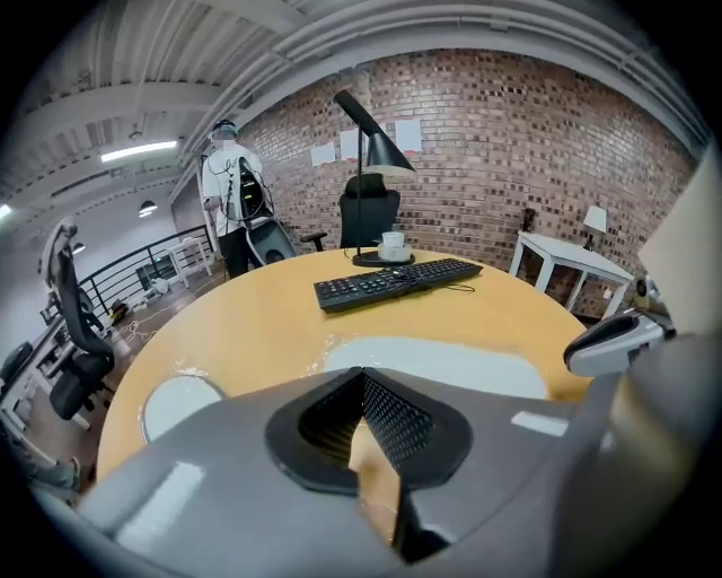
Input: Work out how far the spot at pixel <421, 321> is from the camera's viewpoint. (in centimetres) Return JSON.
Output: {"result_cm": 29.1}
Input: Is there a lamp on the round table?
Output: Yes, a black one.
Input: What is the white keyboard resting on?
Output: The keyboard is actually black, and it rests on a yellow-brown wooden table.
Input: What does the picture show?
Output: A fisheye view from a gripper over a round wooden table with a keyboard, a desk lamp and a cup, in a room with a brick wall, office chairs and a person standing in the background.
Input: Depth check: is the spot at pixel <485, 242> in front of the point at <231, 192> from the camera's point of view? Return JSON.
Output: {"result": false}
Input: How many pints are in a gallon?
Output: There are 8 pints in a gallon.
